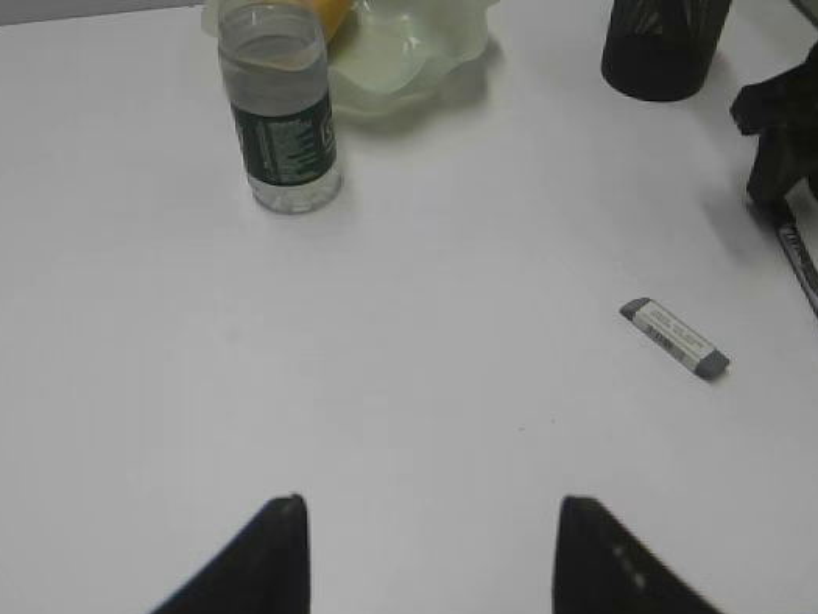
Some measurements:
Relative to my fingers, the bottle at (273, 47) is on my left.
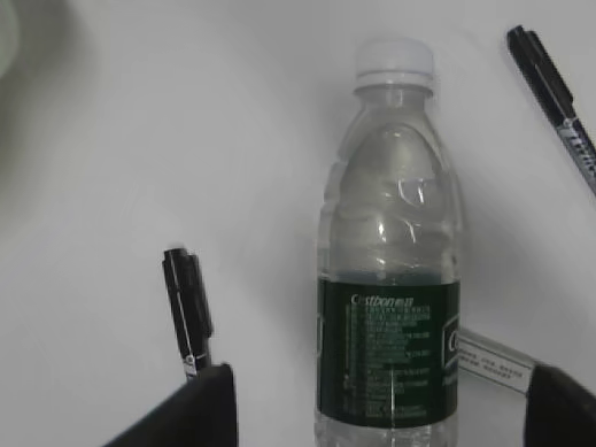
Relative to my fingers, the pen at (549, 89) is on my right.
